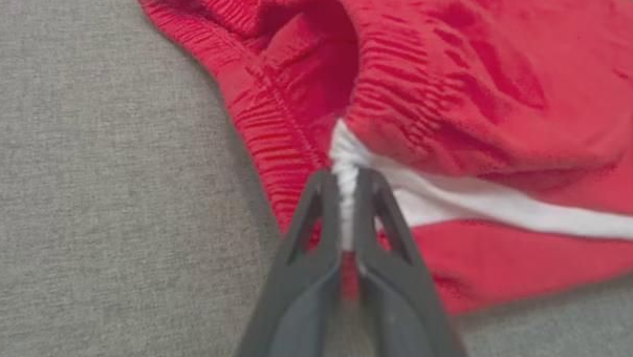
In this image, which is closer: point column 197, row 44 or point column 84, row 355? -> point column 84, row 355
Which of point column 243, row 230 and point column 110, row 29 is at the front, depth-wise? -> point column 243, row 230
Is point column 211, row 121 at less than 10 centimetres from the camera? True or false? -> false
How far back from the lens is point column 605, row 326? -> 18.8 centimetres
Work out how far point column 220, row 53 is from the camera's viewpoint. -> 20.4 centimetres
